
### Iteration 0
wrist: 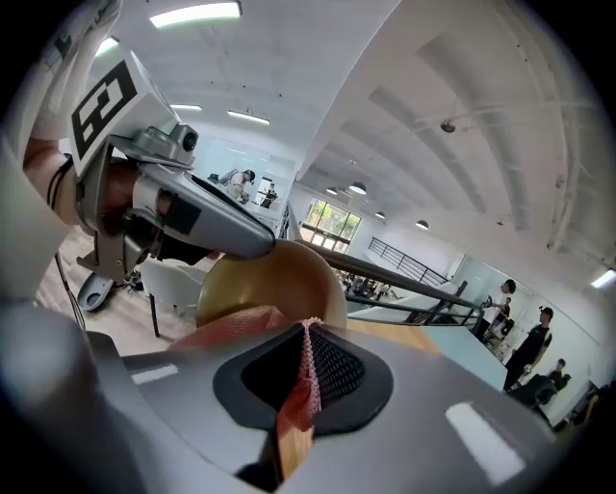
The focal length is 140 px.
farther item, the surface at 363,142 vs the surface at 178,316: surface at 363,142
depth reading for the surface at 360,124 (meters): 2.95
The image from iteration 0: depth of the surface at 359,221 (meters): 8.07

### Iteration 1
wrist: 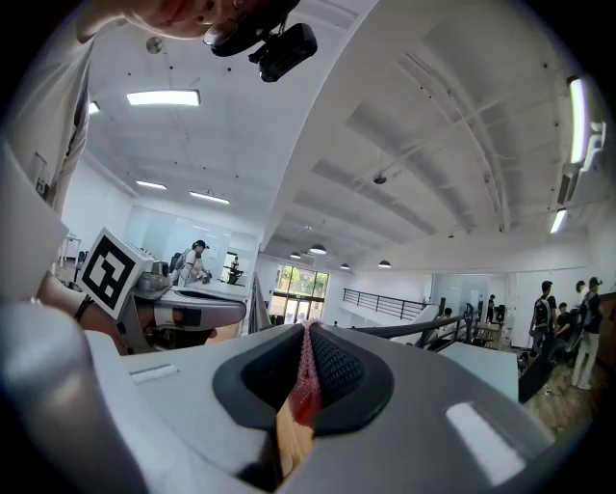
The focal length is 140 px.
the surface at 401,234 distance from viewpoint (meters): 5.70
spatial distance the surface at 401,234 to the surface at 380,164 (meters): 4.16
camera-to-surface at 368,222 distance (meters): 5.37
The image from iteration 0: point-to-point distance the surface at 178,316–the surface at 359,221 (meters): 8.52
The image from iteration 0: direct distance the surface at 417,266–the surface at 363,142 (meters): 5.59
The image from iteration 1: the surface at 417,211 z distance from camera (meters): 3.95
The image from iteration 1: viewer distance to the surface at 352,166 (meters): 2.96
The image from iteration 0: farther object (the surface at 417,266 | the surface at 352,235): surface at 352,235
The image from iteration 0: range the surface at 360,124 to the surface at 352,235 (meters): 6.02
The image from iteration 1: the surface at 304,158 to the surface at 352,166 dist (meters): 2.47
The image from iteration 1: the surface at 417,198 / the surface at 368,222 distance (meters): 2.20
